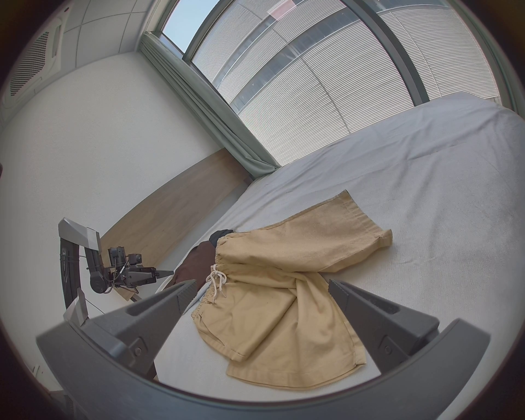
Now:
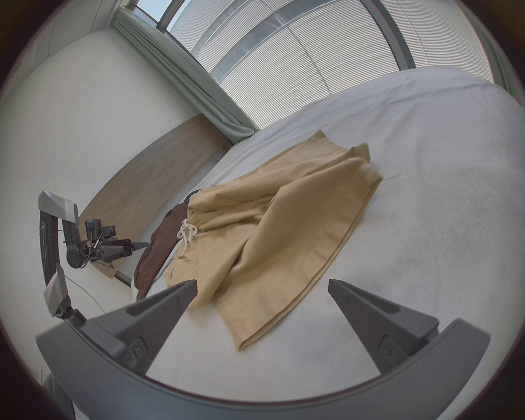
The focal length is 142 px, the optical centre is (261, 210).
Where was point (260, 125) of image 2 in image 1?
[280, 162]
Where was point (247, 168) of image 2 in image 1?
[273, 217]
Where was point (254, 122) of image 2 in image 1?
[274, 158]
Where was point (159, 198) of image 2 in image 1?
[182, 229]
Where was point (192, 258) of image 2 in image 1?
[223, 306]
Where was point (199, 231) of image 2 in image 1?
[229, 280]
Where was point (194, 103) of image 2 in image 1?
[219, 138]
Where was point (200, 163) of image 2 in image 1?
[222, 196]
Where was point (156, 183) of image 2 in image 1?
[180, 214]
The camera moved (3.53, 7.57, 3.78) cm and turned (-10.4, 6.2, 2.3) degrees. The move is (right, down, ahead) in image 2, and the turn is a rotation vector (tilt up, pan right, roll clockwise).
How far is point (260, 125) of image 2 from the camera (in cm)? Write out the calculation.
Match in image 1: (280, 162)
Lens distortion: too large to triangulate
Depth by eye ≈ 118.6 cm
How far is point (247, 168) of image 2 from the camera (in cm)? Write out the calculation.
Match in image 1: (273, 217)
Lens distortion: small
Without the rotation = (273, 217) rotated by (10.4, -6.2, -2.3) degrees = (257, 191)
Parallax in y = 191 - 168 = 23 px
Pixels from centre = 191 - 210 = -19 px
Depth = (focal length * move down - pixels from centre * move ahead) / parallax = (142 * 7.57 - (-19) * 3.78) / 23 = (1074.94 - (-71.82)) / 23 = 1146.76 / 23 = 49.9 cm
